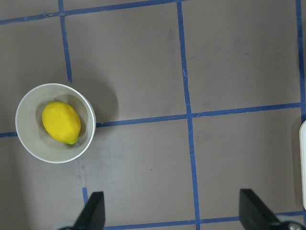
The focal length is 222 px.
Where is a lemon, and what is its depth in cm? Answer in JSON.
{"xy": [61, 122], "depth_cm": 42.9}
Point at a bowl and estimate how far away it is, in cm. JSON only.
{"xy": [29, 140], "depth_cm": 43.1}
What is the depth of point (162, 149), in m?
0.48
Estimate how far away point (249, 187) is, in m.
0.48
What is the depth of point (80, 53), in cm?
46.3
